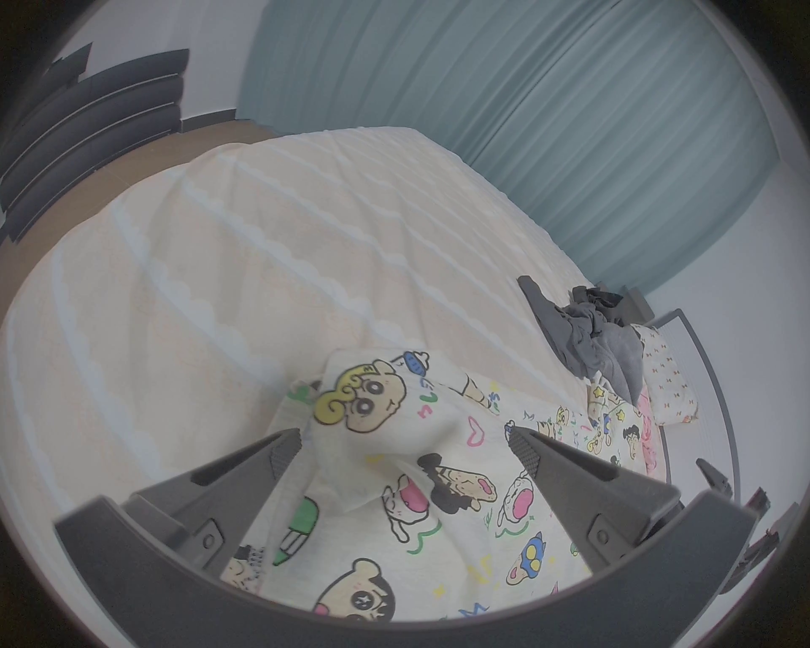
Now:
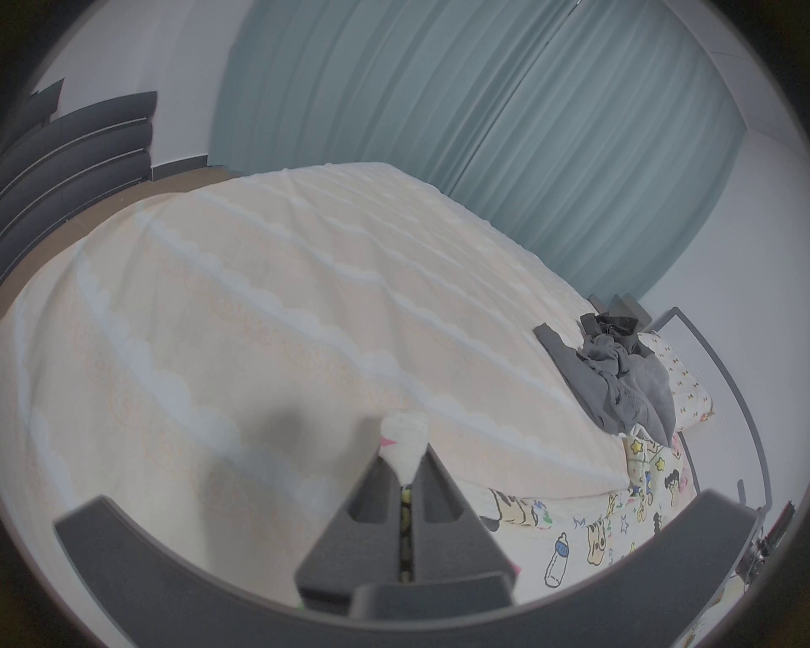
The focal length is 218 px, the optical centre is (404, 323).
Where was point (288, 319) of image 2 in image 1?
[344, 228]
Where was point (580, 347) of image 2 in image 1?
[562, 306]
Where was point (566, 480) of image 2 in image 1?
[520, 373]
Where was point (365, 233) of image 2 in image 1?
[392, 187]
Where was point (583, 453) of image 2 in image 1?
[540, 368]
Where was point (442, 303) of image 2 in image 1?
[443, 241]
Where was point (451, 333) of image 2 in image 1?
[445, 258]
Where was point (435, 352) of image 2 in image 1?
[432, 265]
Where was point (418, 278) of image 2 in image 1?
[428, 222]
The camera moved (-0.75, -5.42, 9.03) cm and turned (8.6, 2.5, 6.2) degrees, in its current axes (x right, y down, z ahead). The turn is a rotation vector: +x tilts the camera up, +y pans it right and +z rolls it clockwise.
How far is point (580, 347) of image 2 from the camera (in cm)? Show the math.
Match in image 1: (562, 306)
Lens distortion: too large to triangulate
Depth by eye ~ 35.2 cm
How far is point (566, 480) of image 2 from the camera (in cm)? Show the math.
Match in image 1: (520, 373)
Lens distortion: too large to triangulate
Depth by eye ~ 12.9 cm
